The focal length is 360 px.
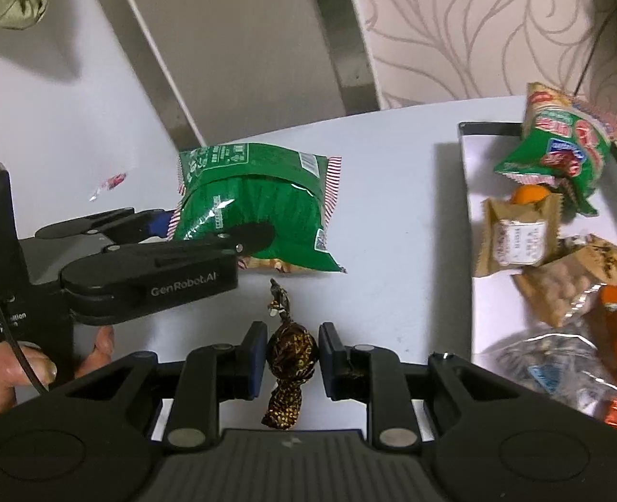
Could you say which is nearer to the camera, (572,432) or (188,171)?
(572,432)

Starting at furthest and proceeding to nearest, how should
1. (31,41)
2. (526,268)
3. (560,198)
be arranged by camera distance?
(31,41) → (526,268) → (560,198)

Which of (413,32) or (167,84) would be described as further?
(167,84)

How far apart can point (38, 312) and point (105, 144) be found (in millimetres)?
706

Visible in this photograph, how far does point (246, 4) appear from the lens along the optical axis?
17.02 inches

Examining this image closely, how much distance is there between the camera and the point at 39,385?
124mm

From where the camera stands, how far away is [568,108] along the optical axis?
23.9 cm

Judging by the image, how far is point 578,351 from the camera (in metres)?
0.16

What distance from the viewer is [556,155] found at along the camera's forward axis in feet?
0.76

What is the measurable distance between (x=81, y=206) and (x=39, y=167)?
11.8 centimetres

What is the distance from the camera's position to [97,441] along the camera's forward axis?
48 mm

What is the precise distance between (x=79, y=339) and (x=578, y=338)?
0.960ft

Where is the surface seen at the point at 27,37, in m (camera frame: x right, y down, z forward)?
(-0.540, -0.416, 0.435)

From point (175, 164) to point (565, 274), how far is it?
1.774 ft

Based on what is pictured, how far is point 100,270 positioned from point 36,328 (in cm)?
4.3

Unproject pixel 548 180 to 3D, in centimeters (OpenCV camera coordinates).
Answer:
(20.1, -5.8, 24.5)

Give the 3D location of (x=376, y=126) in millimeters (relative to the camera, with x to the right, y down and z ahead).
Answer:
(89, -162, 442)

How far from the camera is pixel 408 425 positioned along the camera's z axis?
0.203ft

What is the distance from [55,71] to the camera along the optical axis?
52.4cm

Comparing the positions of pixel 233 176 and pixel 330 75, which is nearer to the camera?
pixel 233 176

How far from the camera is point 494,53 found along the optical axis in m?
0.47

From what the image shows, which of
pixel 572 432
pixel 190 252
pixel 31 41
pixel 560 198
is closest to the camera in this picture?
pixel 572 432

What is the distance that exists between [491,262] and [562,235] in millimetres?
84
